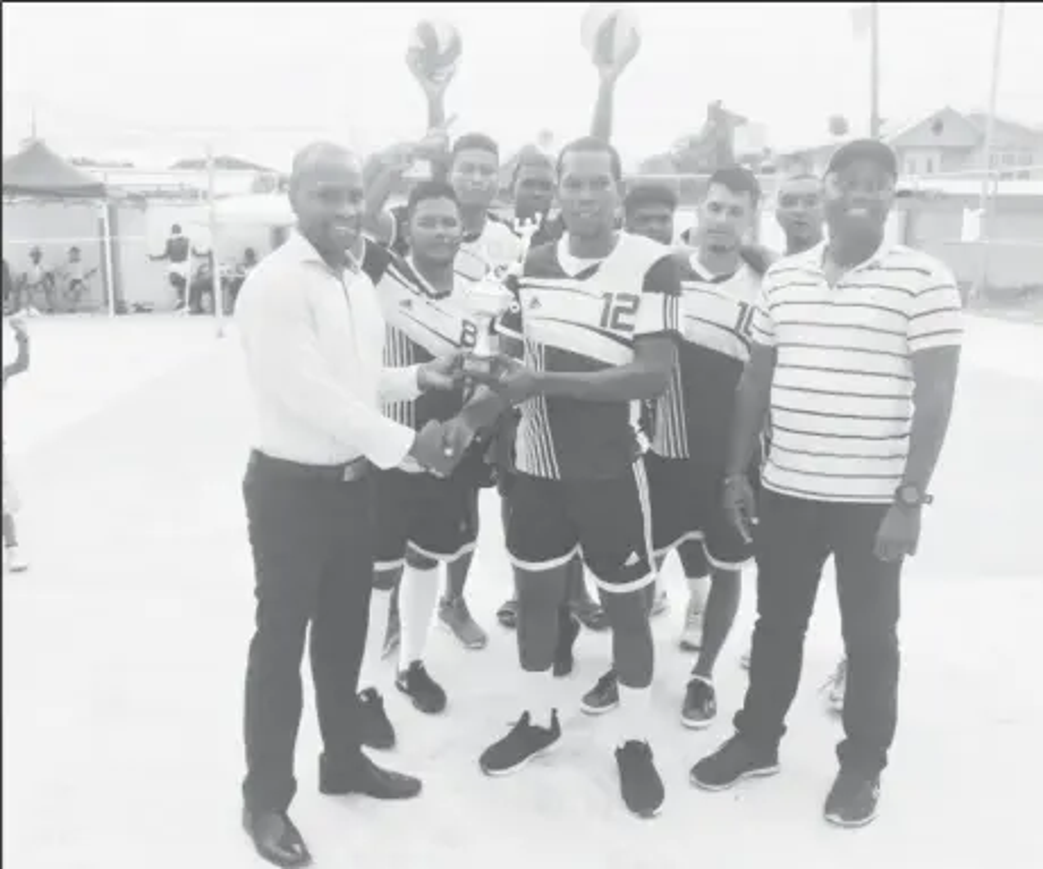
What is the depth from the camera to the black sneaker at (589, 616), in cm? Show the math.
Edges: (573, 614), (605, 614)
Actual span across the view: about 11.9 cm
Apparent span = 605 - 573 = 32 px
Focal length: about 1030 px
Depth = focal length * actual span / apparent span = 1030 * 11.9 / 32 = 383.0 cm
